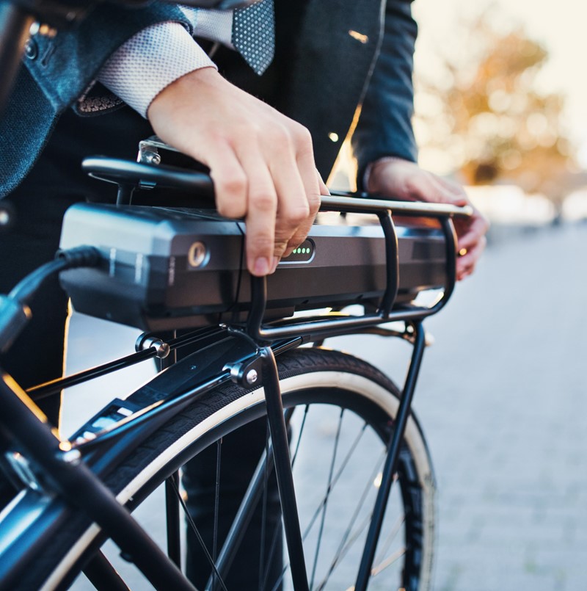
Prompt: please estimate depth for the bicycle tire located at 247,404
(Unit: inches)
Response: 32.9

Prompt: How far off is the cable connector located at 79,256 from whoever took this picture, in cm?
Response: 69.2

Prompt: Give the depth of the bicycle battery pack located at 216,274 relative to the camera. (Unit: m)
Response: 0.732

